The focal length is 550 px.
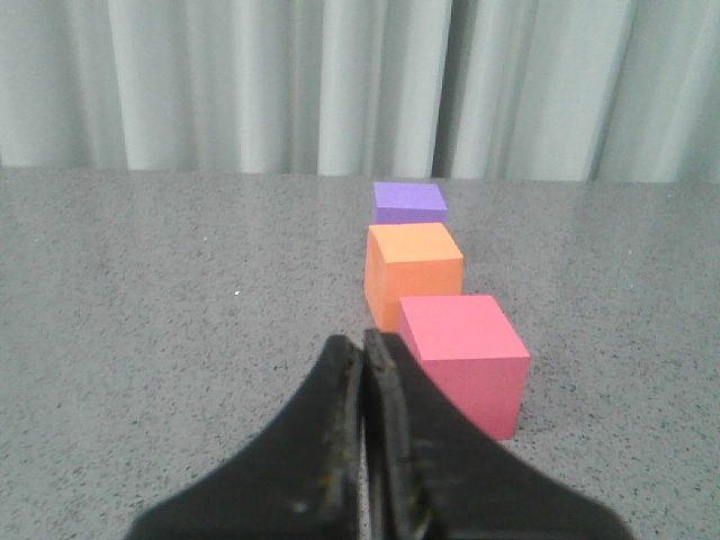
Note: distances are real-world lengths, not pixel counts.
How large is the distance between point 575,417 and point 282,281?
24.3 cm

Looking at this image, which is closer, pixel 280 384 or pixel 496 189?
pixel 280 384

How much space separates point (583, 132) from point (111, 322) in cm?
58.9

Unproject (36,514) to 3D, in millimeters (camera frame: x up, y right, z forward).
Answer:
(-127, -153, 262)

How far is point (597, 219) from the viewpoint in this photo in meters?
0.61

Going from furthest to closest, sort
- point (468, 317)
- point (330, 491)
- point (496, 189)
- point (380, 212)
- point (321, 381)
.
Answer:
point (496, 189)
point (380, 212)
point (468, 317)
point (321, 381)
point (330, 491)

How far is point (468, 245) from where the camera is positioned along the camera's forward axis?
0.54m

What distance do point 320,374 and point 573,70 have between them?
2.234ft

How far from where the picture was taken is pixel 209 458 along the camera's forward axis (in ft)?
0.97

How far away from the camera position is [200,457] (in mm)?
297

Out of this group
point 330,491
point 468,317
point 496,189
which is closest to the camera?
point 330,491

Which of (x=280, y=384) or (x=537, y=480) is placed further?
(x=280, y=384)

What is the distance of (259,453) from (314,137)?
646mm

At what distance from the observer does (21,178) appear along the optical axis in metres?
0.62

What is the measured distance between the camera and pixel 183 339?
1.267 ft

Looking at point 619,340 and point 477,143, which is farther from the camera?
point 477,143

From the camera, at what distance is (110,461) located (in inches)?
11.48

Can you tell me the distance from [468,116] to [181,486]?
1.789 feet

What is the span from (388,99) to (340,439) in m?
0.64

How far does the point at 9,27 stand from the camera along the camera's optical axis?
593 mm

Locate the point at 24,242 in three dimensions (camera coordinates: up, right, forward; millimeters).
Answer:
(2, -300, 495)

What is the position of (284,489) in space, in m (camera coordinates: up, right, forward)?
(-0.028, -0.009, 0.063)

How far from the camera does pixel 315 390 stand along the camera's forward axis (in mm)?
93
